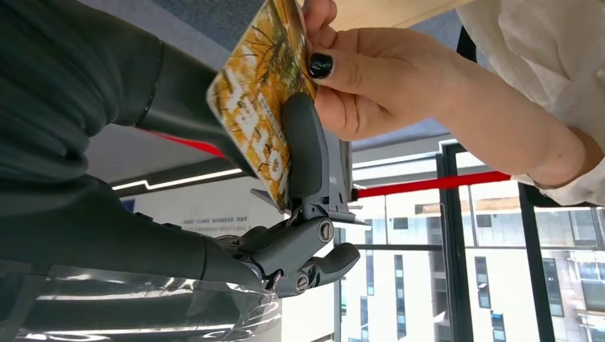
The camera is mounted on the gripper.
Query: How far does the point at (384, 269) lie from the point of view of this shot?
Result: About 3.821 metres.
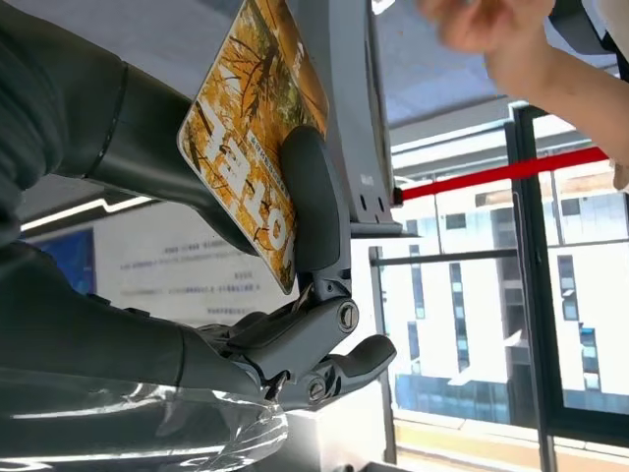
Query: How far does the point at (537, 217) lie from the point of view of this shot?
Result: About 3.375 metres.
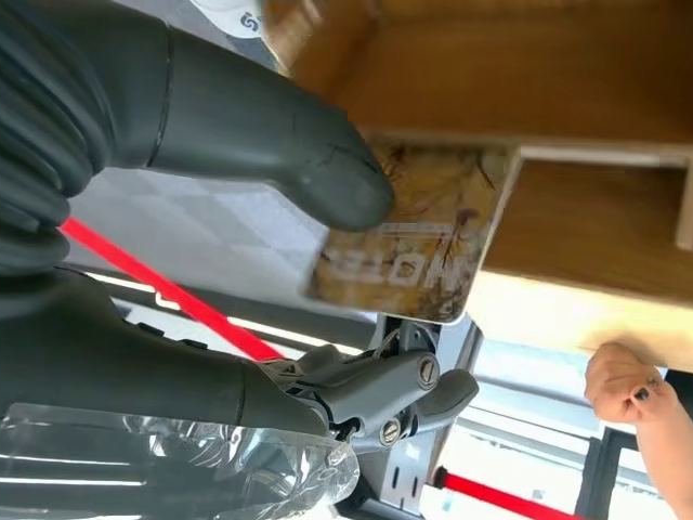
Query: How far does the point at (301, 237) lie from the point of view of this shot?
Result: About 2.572 metres.
